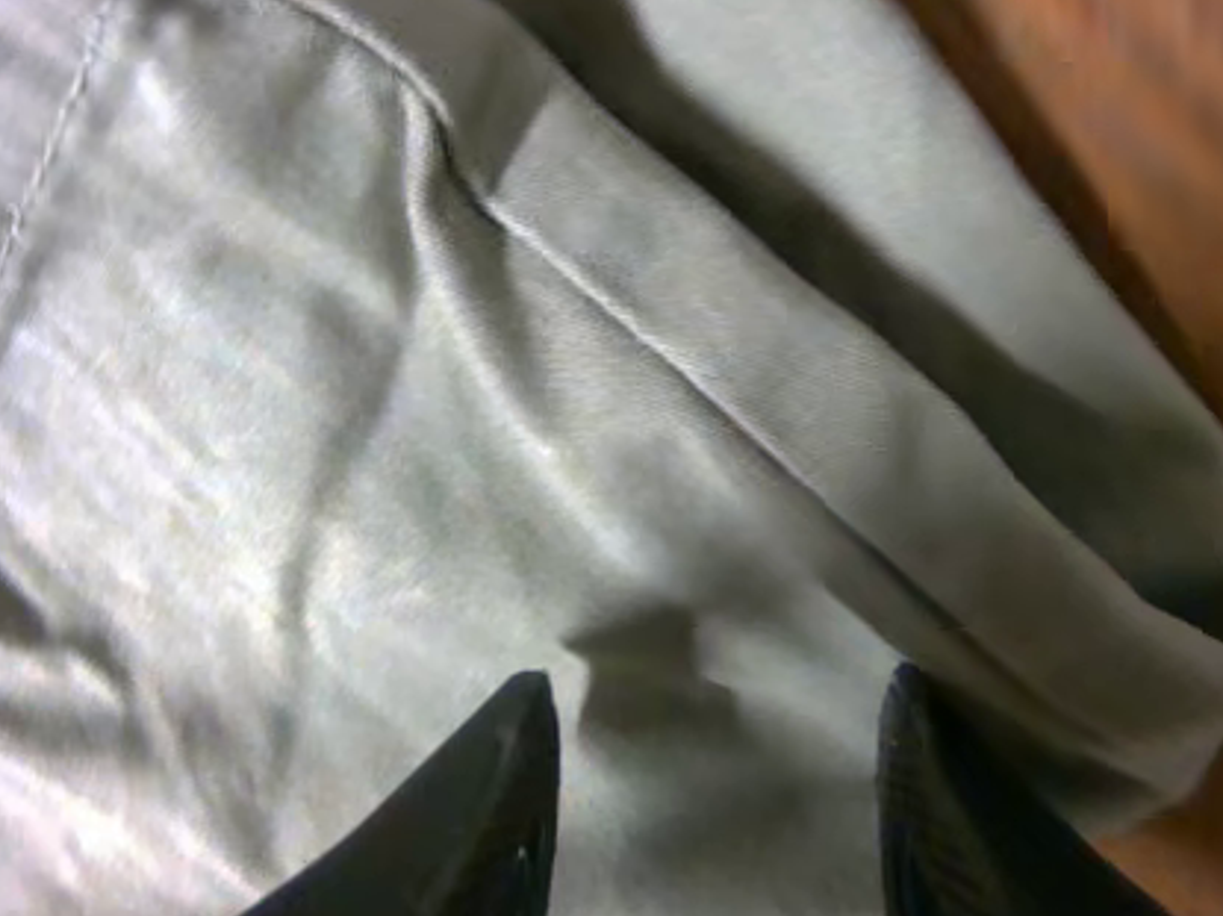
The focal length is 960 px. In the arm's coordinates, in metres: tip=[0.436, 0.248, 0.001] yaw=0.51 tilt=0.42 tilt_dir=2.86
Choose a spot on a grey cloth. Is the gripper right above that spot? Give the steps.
Grey cloth: at (452, 310)
Going straight down, the gripper lands at: (737, 723)
Error right in the image ~ -0.032 m
Error up in the image ~ 0.043 m
Image right, in the arm's axes = (cos(yaw), sin(yaw)) = (cos(0.51), sin(0.51)) = (0.873, 0.488)
Image up, in the arm's axes = (-sin(yaw), cos(yaw)) = (-0.488, 0.873)
Move = error right * image right + error up * image up = -0.032 * (0.873, 0.488) + 0.043 * (-0.488, 0.873) = (-0.049, 0.022) m
Target = tip + move = (0.436, 0.248) + (-0.049, 0.022) = (0.387, 0.270) m
Length of the move = sqrt((-0.049)**2 + 0.022**2) = 0.054 m
Lined up (within 0.02 m)? 0.054 >= 0.02, so no
